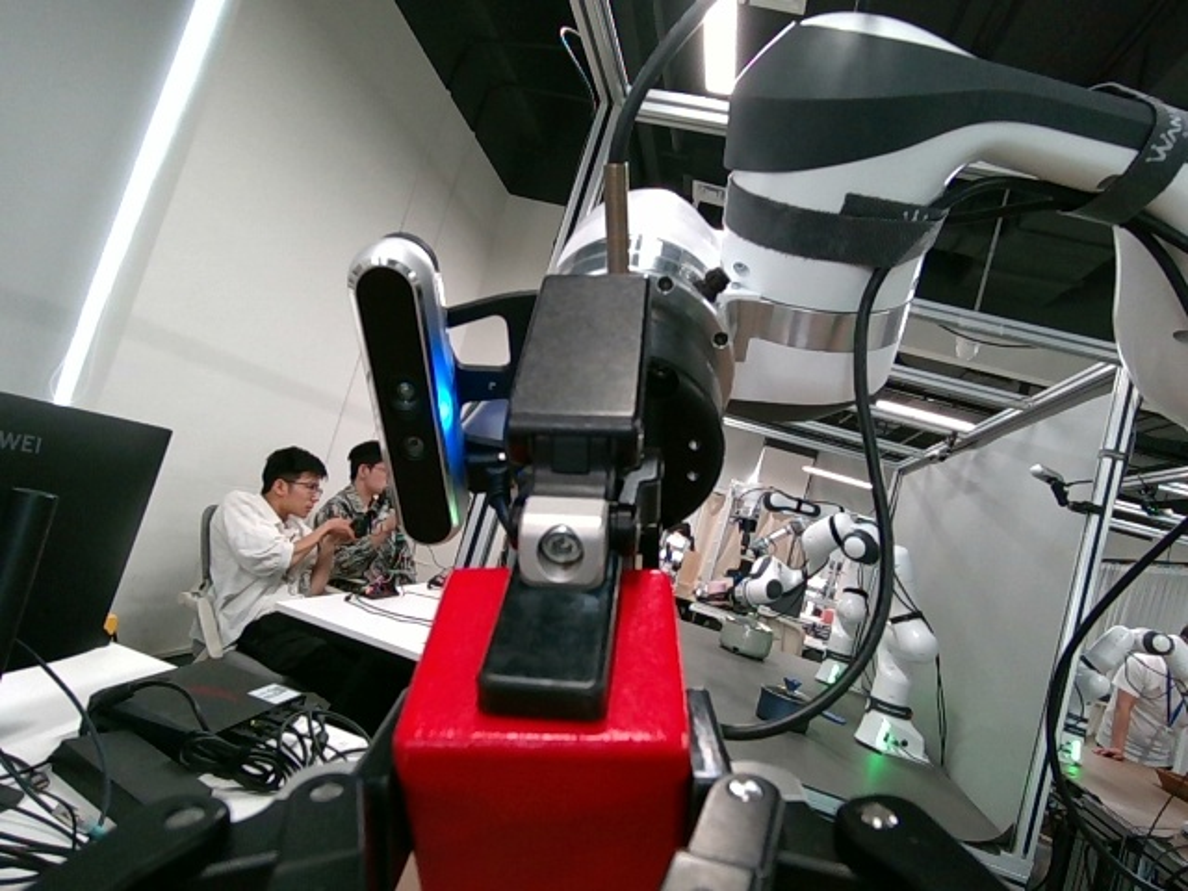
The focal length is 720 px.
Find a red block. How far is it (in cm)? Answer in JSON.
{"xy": [522, 802], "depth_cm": 11.4}
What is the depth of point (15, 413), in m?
0.756
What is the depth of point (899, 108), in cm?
27.1
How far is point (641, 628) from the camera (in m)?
0.133
